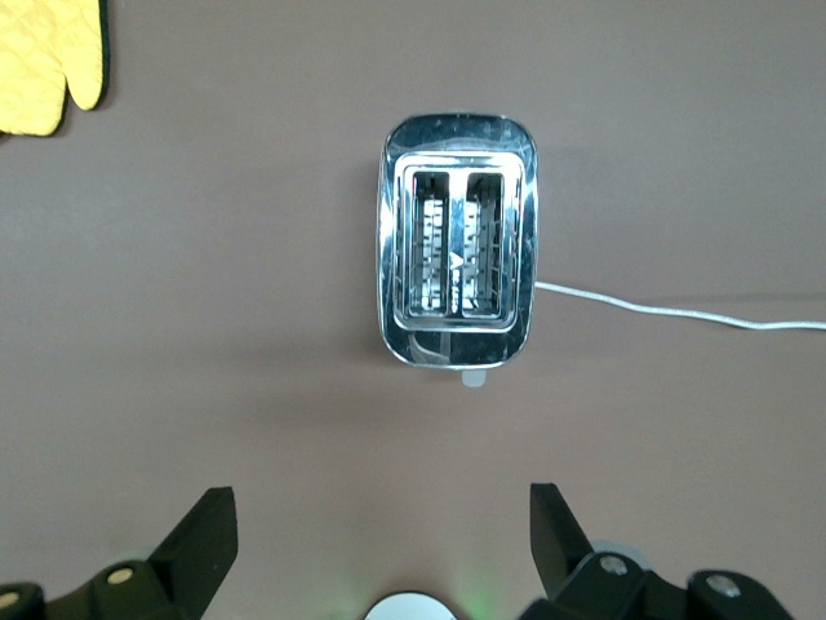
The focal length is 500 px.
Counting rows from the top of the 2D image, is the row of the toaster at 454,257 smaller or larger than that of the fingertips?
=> The row number is smaller for the toaster at 454,257.
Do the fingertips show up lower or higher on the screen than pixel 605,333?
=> The fingertips are lower in the image.
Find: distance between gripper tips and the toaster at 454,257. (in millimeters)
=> About 342 mm straight-line.
